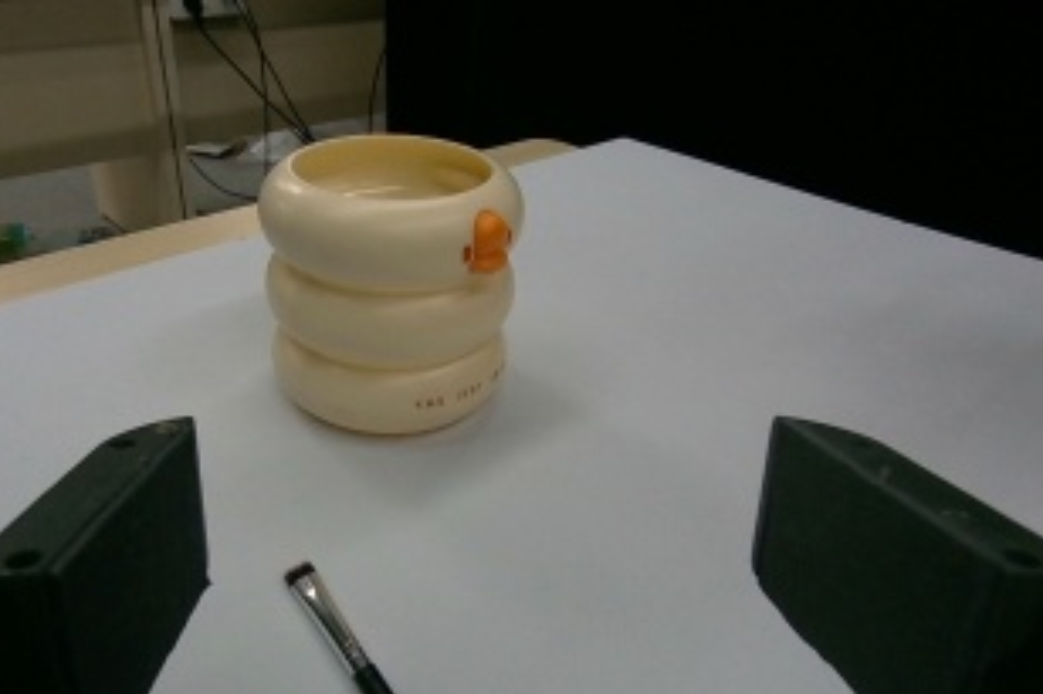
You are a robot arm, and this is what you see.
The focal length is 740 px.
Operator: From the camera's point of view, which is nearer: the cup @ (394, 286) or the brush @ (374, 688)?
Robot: the brush
